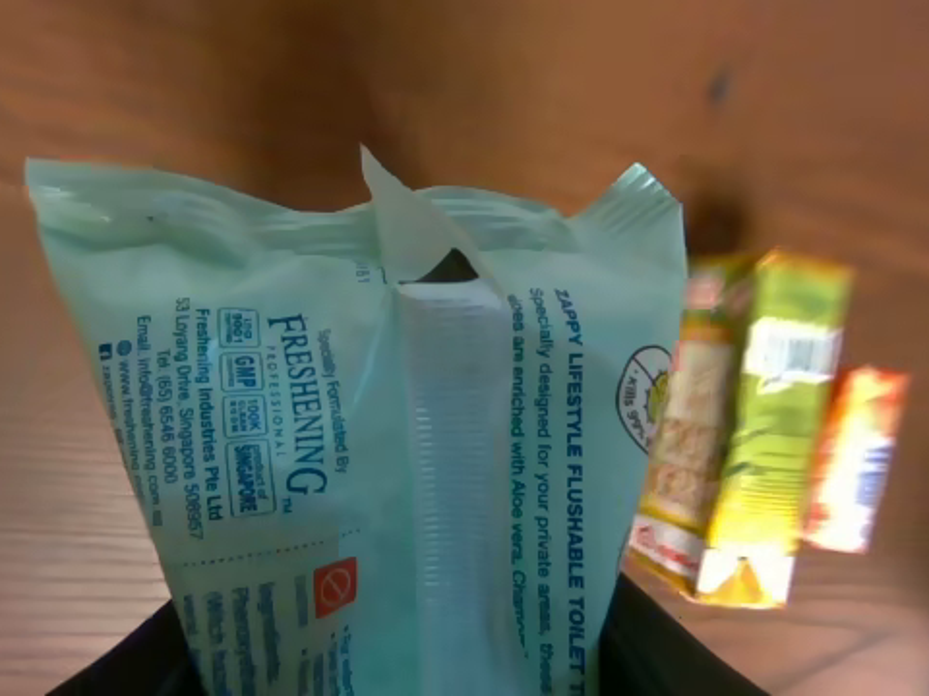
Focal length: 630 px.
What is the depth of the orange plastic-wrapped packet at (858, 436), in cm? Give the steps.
Actual span ~ 7.3 cm
Opposite edges: (829, 547), (876, 370)
Apparent span = sqrt((876 - 829)**2 + (547 - 370)**2) = 183 px
Distance = focal length * actual span / apparent span = 630 * 7.3 / 183 = 25.1 cm
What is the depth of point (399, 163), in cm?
24.6
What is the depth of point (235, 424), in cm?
6.4
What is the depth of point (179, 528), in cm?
6.3
